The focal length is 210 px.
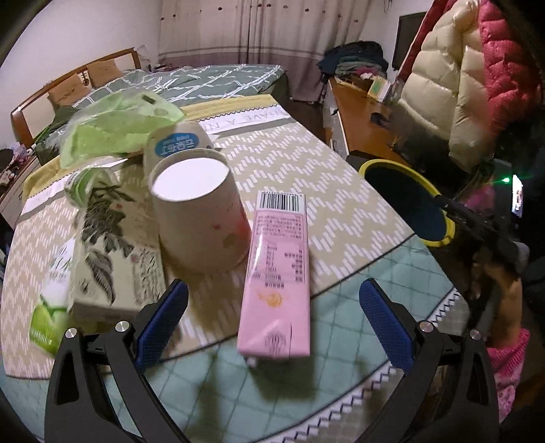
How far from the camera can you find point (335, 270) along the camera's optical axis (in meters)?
0.181

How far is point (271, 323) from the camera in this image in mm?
103

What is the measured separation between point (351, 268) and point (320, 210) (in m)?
0.075

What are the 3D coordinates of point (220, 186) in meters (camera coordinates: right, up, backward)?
(-0.029, 0.022, -0.117)

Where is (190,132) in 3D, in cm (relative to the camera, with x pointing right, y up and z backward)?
(-7.7, 8.9, -17.8)

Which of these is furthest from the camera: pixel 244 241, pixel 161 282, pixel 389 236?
pixel 389 236

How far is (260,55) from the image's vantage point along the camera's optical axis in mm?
2177

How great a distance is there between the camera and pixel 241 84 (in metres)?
1.081

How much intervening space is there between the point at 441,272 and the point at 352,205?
0.464 ft

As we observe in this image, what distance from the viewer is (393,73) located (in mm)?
1298

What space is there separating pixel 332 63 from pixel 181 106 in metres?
1.843

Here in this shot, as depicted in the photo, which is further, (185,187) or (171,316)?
(185,187)

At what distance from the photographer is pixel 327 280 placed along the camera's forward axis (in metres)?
0.174

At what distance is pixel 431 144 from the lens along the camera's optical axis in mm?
427

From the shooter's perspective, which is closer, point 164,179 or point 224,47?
point 164,179

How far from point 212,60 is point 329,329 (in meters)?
3.389

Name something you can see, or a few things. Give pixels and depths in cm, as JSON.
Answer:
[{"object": "pink drink carton", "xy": [278, 275], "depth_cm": 12.1}, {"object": "bench", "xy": [340, 201], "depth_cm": 23.8}]

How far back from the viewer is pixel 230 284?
0.167m
